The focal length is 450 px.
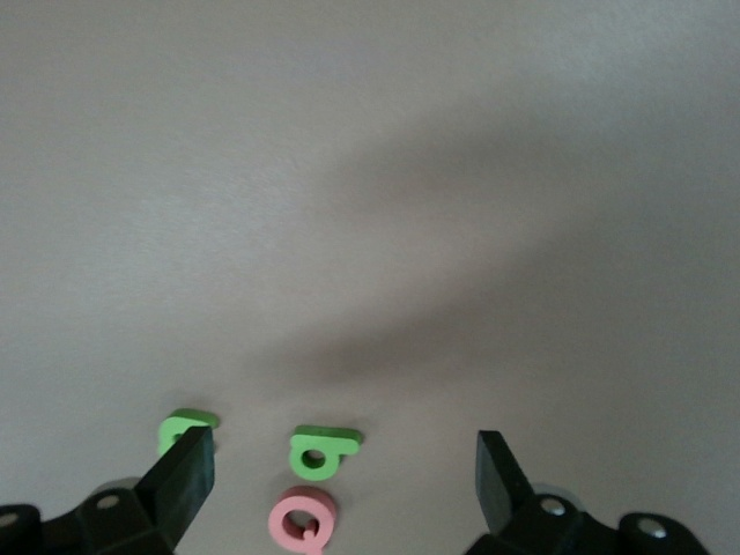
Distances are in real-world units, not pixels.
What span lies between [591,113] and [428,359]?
0.127 metres

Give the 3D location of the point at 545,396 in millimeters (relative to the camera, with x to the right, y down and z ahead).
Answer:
(81, 54, 212)

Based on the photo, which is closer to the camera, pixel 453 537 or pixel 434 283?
pixel 434 283

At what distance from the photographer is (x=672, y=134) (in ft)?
0.616

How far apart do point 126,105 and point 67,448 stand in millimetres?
170

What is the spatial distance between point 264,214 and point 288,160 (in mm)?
26

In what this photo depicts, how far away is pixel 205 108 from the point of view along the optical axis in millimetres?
191

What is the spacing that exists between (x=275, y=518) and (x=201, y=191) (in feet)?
0.530

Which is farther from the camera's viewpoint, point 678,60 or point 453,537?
point 453,537

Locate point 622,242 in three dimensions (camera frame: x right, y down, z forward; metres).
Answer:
(0.110, -0.018, 0.197)

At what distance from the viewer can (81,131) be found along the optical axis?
194 millimetres

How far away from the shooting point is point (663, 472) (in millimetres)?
218

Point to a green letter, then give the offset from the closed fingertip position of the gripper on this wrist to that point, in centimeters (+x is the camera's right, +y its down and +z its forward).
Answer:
[320,449], offset (-1.5, 1.7, 4.9)

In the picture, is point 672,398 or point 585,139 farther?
point 672,398

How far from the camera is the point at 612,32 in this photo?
18.1 centimetres

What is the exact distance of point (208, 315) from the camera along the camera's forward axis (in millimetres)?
209

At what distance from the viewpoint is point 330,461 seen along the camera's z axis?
21.4 centimetres

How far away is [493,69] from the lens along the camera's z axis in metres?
0.184
